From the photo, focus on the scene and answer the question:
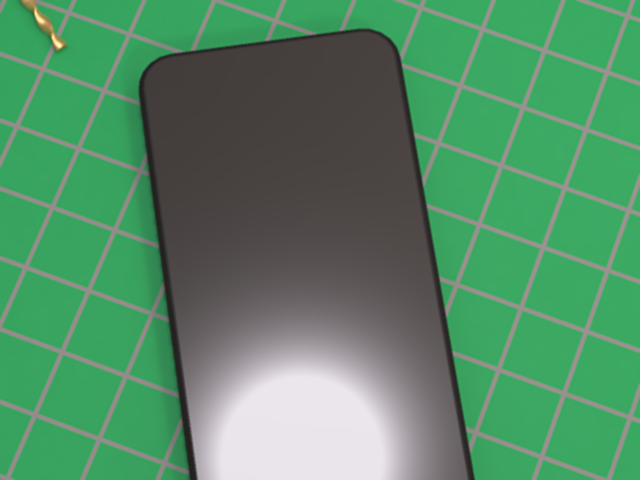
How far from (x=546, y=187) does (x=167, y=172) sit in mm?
103

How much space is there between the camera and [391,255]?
0.578 metres

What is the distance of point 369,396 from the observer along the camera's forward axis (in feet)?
1.857

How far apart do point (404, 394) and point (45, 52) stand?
14.0 centimetres

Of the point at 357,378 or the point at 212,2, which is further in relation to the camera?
the point at 212,2

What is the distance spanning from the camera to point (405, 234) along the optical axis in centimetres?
58.0

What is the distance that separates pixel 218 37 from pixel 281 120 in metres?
0.034

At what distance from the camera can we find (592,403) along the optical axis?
1.884ft

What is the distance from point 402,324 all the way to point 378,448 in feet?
0.111

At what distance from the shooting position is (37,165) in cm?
59.5

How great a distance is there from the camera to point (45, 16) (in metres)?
0.607

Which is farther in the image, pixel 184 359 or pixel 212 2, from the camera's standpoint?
pixel 212 2

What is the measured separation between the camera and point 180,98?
592 mm

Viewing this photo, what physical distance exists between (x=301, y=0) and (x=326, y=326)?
0.322 feet

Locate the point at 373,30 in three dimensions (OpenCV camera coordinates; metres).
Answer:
(0.015, -0.058, 0.601)

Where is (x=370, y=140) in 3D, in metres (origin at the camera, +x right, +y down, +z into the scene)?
(0.014, -0.027, 0.589)

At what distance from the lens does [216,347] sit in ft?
1.870

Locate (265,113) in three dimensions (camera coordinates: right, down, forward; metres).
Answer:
(-0.015, -0.034, 0.591)

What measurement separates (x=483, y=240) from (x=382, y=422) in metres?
0.060

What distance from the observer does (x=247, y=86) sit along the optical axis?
0.594m

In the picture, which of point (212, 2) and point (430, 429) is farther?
point (212, 2)
